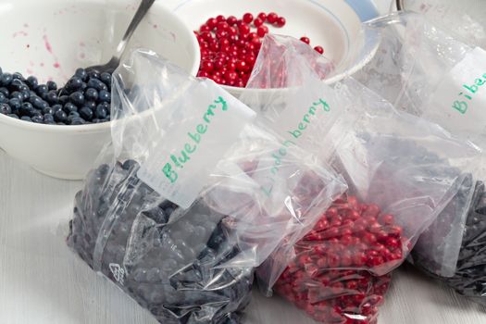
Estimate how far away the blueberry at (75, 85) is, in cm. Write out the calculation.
Opposite edges: (65, 85), (83, 85)
True size ≈ 2.4 cm
Size in the image = 83 - 65 = 18 px
Focal length ≈ 640 px
Depth = focal length × true size / size in the image = 640 × 2.4 / 18 = 85.3 cm
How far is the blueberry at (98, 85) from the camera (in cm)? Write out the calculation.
Opposite edges: (87, 81), (107, 88)
True size ≈ 2.8 cm
Size in the image = √((107 - 87)² + (88 - 81)²) = 21 px
Depth = focal length × true size / size in the image = 640 × 2.8 / 21 = 85.3 cm
